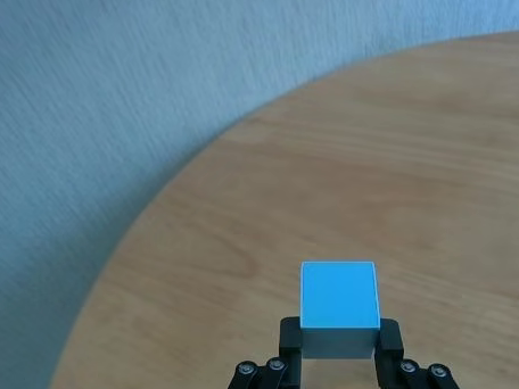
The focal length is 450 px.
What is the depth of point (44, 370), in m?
0.418
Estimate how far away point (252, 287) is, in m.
0.269
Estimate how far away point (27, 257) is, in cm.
35.2
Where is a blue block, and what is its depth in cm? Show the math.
Position in the image: (340, 301)
Edge pixels: (340, 262), (340, 357)
Span in the image = 357 - 262 = 95 px
True span: about 3.8 cm
Distance = focal length * true span / span in the image = 450 * 3.8 / 95 = 18.0 cm
